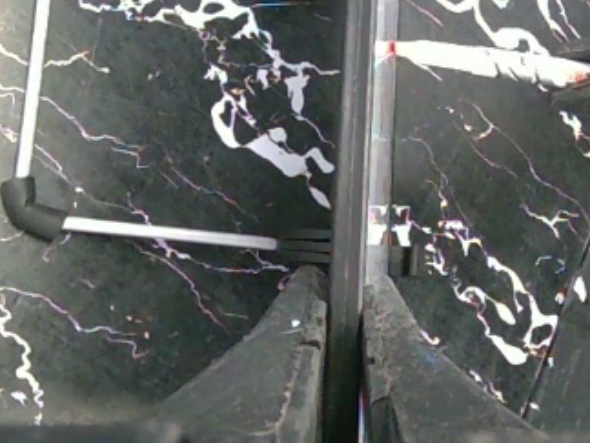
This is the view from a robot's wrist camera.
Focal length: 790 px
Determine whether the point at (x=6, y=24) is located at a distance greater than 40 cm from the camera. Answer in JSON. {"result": false}
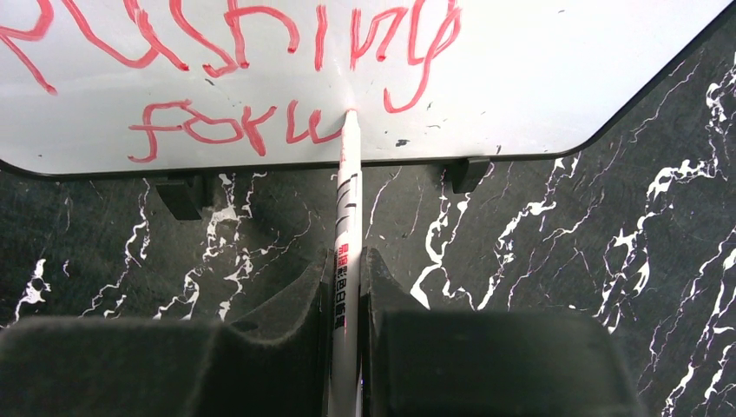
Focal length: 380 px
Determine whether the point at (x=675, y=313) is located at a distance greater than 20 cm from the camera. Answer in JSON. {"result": true}
